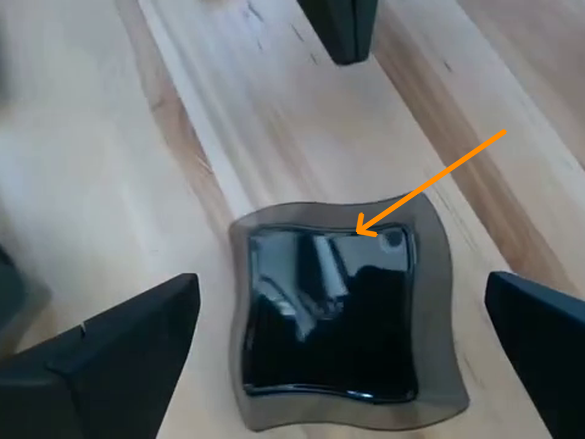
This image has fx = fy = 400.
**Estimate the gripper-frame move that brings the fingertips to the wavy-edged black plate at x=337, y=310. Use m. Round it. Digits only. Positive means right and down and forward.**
[0.00, 0.03, 0.03]

